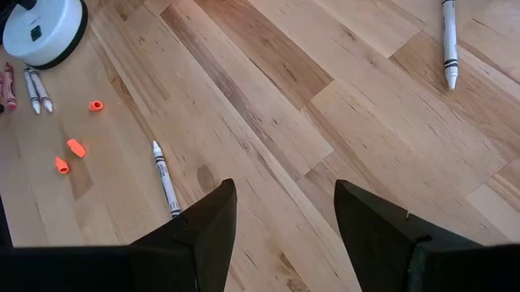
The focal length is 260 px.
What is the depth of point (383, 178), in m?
0.208
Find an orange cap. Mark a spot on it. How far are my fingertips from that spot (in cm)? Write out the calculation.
Where the fingertips would meet: pixel (290, 190), depth ~ 10.9 cm
Orange cap: pixel (76, 148), depth ~ 31.5 cm
Forward = object depth - fingertip depth = 31.5 - 10.9 = 20.6 cm
Right of the fingertips ~ -23.8 cm
Down from the fingertips ~ -1.4 cm
Distance = sqrt(forward**2 + right**2 + down**2) = sqrt(20.6**2 + (-23.8)**2 + (-1.4)**2) = 31.5 cm
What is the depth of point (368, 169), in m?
0.213
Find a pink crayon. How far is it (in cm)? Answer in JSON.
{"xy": [10, 96], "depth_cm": 38.5}
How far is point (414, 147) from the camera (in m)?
0.207
